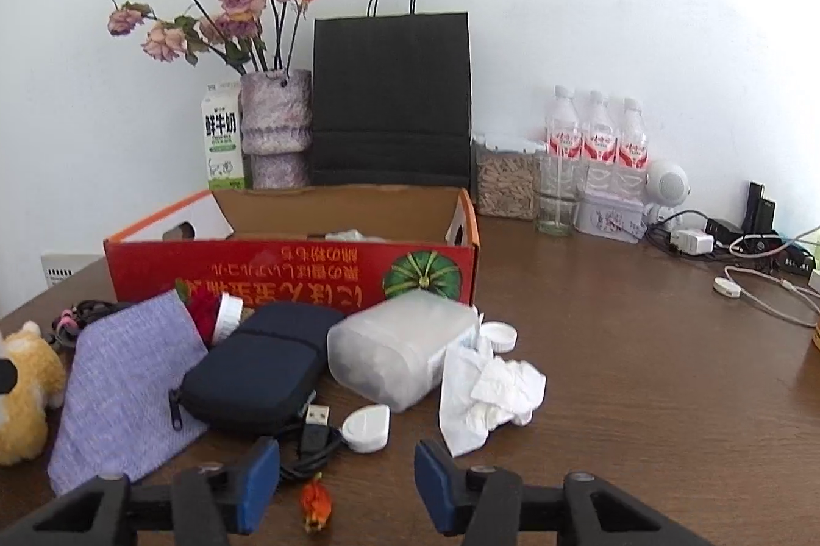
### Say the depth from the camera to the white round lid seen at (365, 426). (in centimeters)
24.0

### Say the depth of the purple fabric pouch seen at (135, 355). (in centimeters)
25.6

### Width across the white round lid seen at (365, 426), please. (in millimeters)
26

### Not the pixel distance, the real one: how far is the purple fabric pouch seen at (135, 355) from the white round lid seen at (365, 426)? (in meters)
0.145

